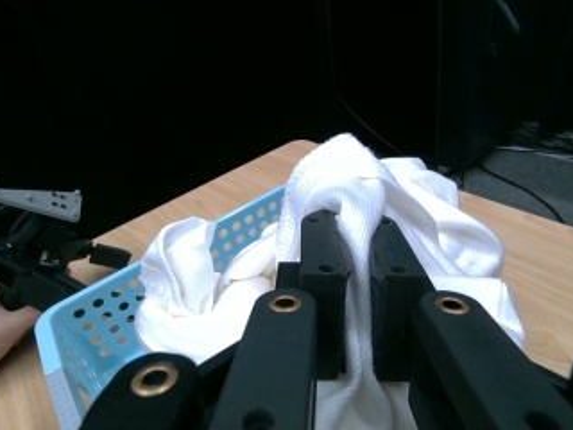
Q: Looking at this photo, is the spot at (541, 359) or the spot at (224, 203) farther from where the picture was taken?
A: The spot at (224, 203).
Q: If I'm looking through this camera, how far away is the spot at (423, 228), in mm?
A: 129 mm.
Q: how far is the spot at (423, 228) from the spot at (554, 328) in real life
Measure in mm.
A: 268 mm.
